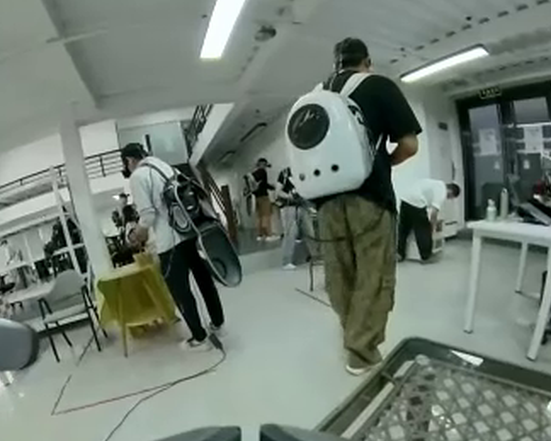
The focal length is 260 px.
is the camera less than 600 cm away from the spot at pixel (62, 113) Yep.
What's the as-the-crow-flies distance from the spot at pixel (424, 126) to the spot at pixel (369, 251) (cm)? 364.0 cm.
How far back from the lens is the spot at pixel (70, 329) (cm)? 220.7 cm.
